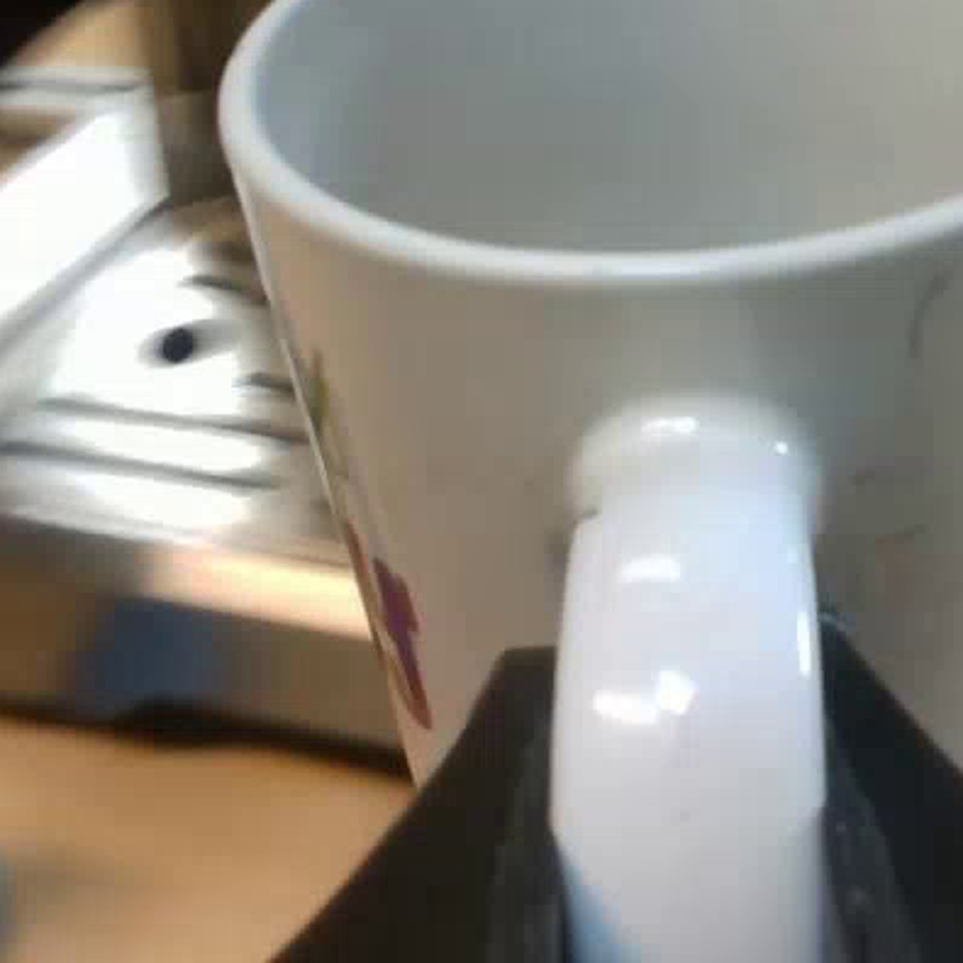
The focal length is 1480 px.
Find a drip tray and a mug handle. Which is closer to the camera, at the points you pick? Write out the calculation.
Drip tray: at (125, 549), depth ≈ 31.7 cm
Mug handle: at (688, 786), depth ≈ 8.6 cm
Depths: 8.6 < 31.7
Answer: mug handle
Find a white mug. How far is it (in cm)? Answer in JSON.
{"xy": [700, 201], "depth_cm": 17.1}
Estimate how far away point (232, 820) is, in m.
0.328
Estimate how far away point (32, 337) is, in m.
0.389
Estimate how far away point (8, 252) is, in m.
0.427
